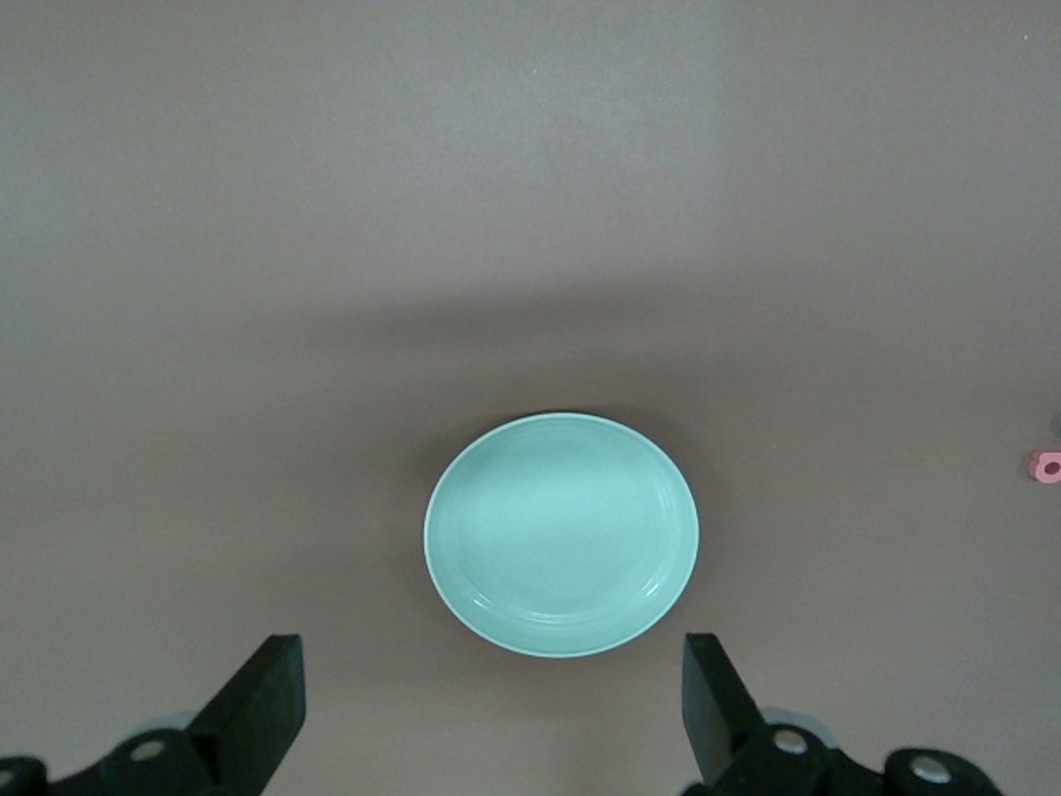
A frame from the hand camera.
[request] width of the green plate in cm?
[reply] 19.7 centimeters
